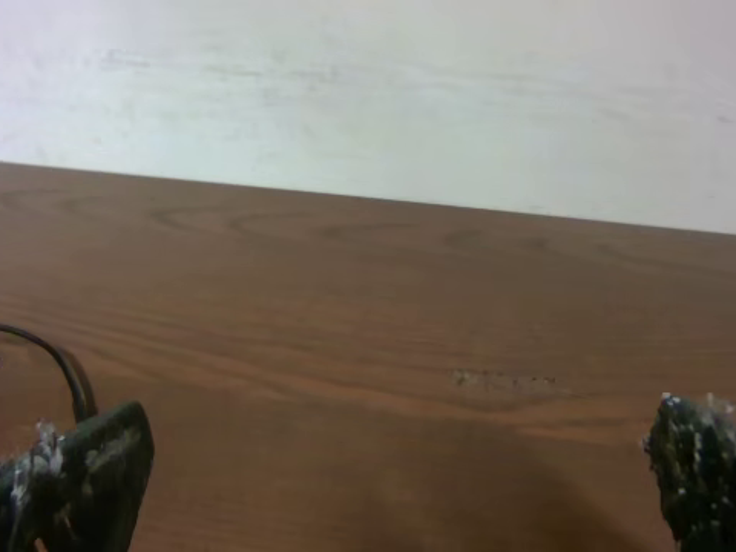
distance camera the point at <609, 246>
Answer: 52.9 cm
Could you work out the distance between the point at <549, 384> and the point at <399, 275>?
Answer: 17.7 cm
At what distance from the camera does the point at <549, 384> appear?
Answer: 34.9 cm
